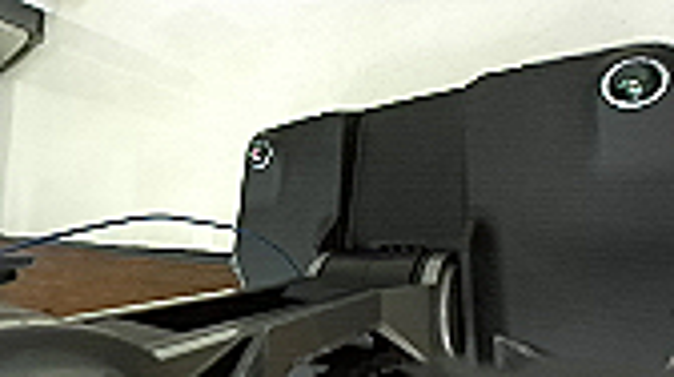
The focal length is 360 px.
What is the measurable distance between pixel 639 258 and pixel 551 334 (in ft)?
0.39

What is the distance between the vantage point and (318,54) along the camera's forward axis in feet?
3.27

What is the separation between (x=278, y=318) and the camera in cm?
22.2

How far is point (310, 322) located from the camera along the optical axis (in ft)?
0.79

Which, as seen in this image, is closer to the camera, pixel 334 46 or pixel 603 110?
pixel 603 110

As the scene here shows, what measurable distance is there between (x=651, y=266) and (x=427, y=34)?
647 mm

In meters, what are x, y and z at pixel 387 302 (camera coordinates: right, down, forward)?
(0.047, 0.105, 0.332)

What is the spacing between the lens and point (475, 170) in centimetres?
45.5

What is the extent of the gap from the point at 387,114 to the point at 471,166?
20.0cm

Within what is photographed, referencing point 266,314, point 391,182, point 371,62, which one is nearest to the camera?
point 266,314

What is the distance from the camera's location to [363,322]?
0.30m

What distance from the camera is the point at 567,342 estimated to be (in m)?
0.39

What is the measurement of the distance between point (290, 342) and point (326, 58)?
2.879ft

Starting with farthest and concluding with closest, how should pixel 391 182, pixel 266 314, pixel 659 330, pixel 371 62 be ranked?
pixel 371 62 > pixel 391 182 > pixel 659 330 > pixel 266 314

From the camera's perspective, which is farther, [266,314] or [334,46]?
[334,46]

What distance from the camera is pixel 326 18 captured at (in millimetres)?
994

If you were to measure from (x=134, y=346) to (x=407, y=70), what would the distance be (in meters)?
0.83

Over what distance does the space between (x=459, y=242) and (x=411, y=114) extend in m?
0.23

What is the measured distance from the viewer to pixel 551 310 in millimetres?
397

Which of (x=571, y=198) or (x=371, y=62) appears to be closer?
(x=571, y=198)

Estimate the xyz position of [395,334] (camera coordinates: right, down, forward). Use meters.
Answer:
(0.055, 0.137, 0.336)

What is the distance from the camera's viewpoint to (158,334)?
0.19 m

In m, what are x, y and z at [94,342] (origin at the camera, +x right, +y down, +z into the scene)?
(-0.075, 0.048, 0.112)
